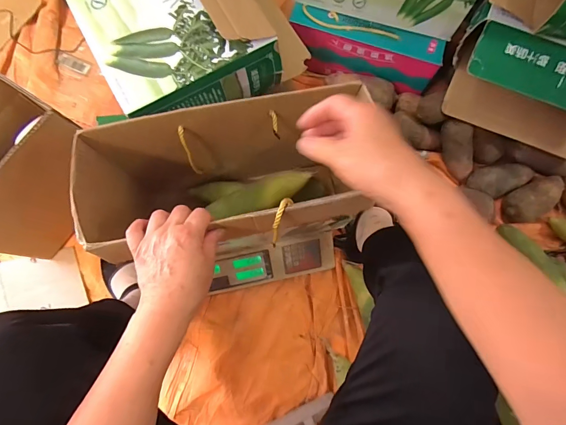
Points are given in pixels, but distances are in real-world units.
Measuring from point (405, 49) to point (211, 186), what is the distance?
19.83 inches

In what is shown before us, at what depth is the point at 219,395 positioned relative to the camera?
2.203 ft

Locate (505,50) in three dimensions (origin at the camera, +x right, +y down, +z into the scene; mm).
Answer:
(388, -283, 600)

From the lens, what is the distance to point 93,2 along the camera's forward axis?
567mm

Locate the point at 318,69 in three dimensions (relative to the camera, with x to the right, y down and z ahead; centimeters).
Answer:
(8.7, -35.1, 84.4)

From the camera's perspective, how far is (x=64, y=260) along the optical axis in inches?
29.71

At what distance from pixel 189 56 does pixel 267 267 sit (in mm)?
409

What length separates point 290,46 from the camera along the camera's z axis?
0.704 meters

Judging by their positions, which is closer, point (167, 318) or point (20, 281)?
point (167, 318)

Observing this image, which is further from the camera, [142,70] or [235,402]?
[235,402]

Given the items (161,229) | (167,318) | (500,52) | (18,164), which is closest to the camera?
(167,318)

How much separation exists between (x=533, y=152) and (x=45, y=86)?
3.796 ft

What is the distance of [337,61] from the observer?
0.782m

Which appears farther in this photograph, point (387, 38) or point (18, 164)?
point (387, 38)

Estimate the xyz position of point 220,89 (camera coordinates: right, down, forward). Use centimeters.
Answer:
(-10.5, -20.7, 57.9)

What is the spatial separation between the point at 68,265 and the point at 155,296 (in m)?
0.549

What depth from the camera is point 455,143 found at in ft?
2.429

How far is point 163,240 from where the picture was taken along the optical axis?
0.351 meters

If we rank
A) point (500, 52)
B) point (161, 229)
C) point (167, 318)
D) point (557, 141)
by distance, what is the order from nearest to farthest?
point (167, 318), point (161, 229), point (500, 52), point (557, 141)

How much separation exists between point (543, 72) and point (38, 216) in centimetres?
93.3

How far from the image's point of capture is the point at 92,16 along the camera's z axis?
0.569 m

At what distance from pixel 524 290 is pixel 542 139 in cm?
64.3

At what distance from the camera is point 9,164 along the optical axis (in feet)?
1.703
